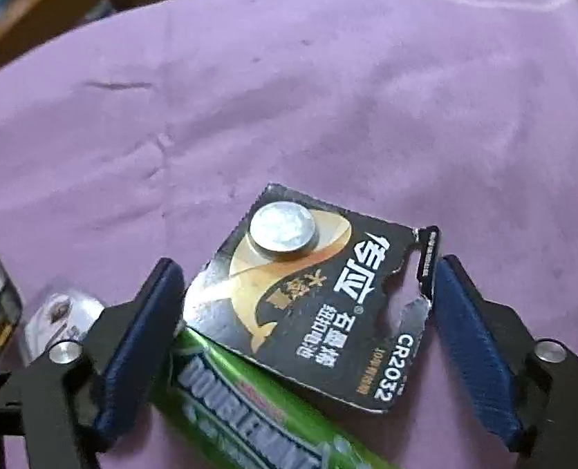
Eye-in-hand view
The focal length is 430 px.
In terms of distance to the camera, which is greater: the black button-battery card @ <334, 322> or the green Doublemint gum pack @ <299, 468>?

The black button-battery card.

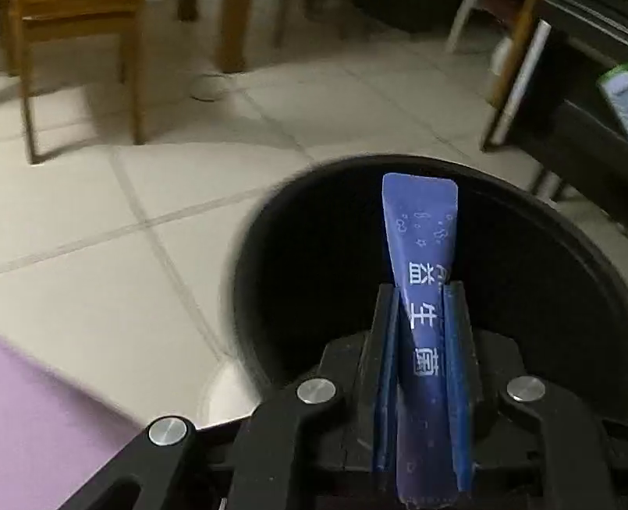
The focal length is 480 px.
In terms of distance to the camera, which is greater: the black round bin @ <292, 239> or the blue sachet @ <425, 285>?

The black round bin.

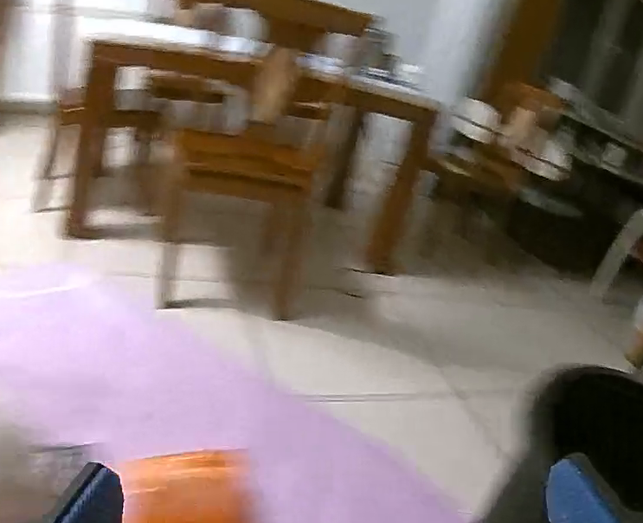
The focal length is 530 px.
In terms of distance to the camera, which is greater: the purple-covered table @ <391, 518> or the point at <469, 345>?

The point at <469, 345>.

